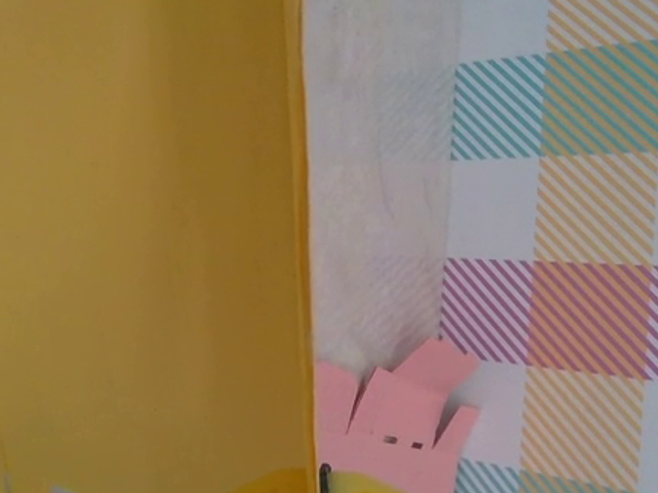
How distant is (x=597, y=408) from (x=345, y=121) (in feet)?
1.001

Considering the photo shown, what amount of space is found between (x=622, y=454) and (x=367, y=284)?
0.820 ft

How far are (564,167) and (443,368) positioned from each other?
194mm

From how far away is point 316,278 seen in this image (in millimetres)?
349

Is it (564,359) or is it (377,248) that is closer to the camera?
(377,248)

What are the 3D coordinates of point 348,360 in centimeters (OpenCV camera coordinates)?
(1.3, 7.5, 38.7)

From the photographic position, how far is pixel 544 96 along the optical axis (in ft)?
1.685

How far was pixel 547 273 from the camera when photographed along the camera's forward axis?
50.0 centimetres

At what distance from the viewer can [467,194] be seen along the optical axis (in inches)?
21.15

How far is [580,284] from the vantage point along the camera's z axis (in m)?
0.487

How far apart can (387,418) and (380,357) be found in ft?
0.146

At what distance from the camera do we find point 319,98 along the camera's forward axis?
1.139ft

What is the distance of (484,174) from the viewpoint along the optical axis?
1.745ft

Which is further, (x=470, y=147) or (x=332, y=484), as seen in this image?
(x=470, y=147)

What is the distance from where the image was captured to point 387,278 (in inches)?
17.10

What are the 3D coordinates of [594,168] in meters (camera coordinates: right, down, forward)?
(0.213, -0.062, 0.490)

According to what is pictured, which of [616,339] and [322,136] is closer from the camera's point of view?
[322,136]

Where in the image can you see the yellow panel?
(165, 248)
